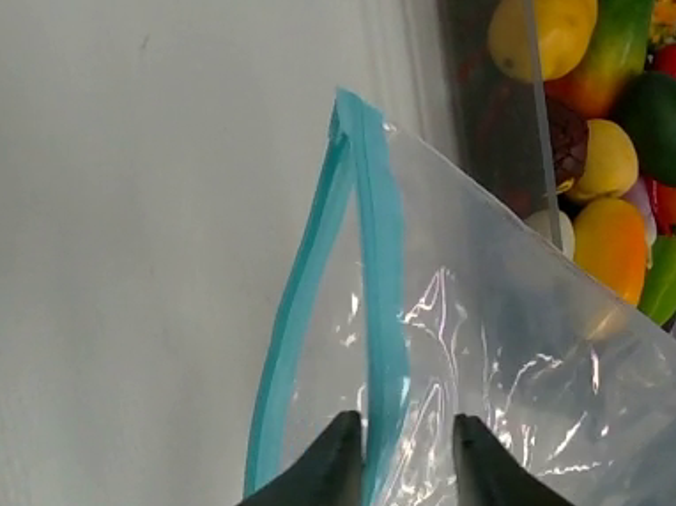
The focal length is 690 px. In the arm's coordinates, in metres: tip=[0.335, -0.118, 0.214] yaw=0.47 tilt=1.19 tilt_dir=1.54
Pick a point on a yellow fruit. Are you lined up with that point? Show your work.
Yellow fruit: pixel (565, 6)
Spot straight below the gripper: (30, 409)
Error right in the picture ~ 0.275 m
Error up in the picture ~ 0.266 m
Picture right, in the arm's axes = (cos(yaw), sin(yaw)) = (cos(0.47), sin(0.47)) = (0.892, 0.453)
Picture up, in the arm's axes = (-sin(yaw), cos(yaw)) = (-0.453, 0.892)
Move = error right * picture right + error up * picture up = 0.275 * (0.892, 0.453) + 0.266 * (-0.453, 0.892) = (0.125, 0.362) m
Goal = tip + move = (0.335, -0.118) + (0.125, 0.362) = (0.460, 0.244) m
Distance to move = sqrt(0.125**2 + 0.362**2) = 0.383 m
Lined up (within 0.02 m)? 0.383 >= 0.02, so no
